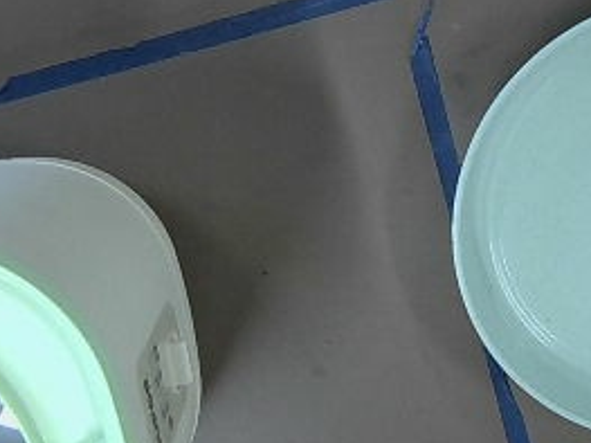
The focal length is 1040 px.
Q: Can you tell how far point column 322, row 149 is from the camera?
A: 45.8 centimetres
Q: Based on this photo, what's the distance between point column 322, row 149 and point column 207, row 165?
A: 5.1 centimetres
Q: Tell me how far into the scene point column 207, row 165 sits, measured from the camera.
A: 46.5 centimetres
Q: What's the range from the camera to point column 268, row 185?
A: 46.5 centimetres
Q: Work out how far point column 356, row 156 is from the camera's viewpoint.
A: 45.7 centimetres
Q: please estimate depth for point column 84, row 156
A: 46.8 centimetres
